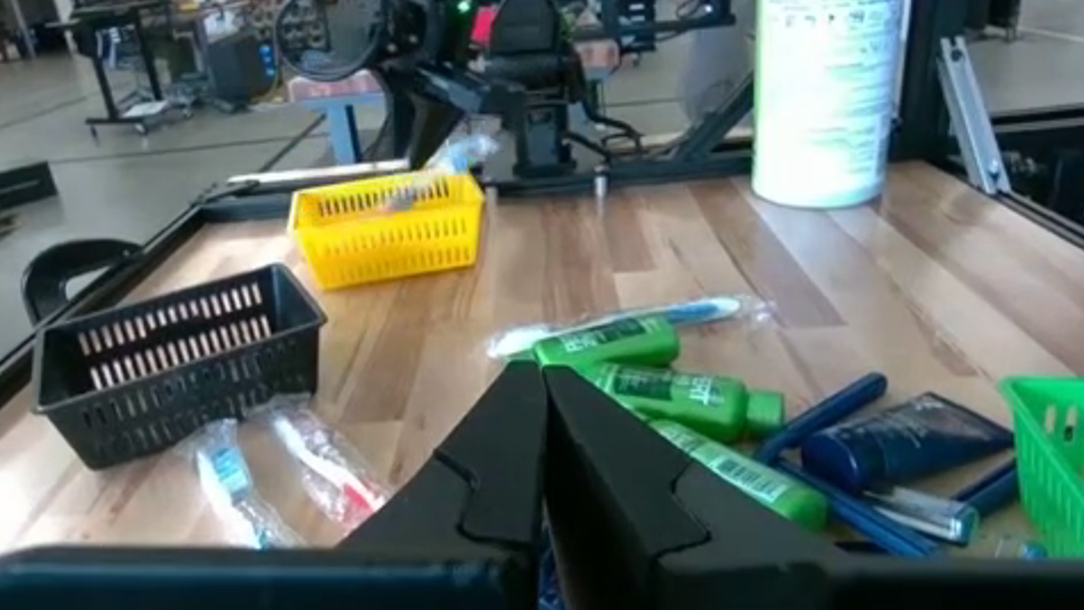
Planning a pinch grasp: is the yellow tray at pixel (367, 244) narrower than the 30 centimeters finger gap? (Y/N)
Y

